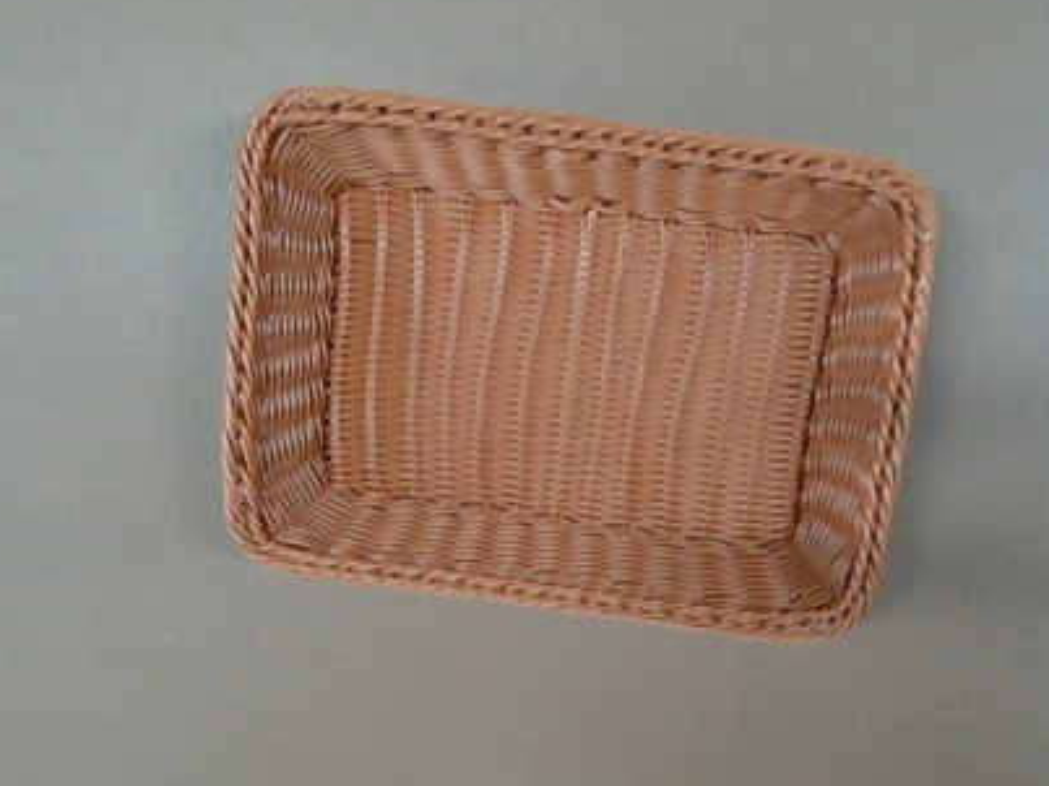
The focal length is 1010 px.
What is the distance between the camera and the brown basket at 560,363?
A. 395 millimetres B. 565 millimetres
B.
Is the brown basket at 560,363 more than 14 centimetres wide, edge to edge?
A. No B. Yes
B.
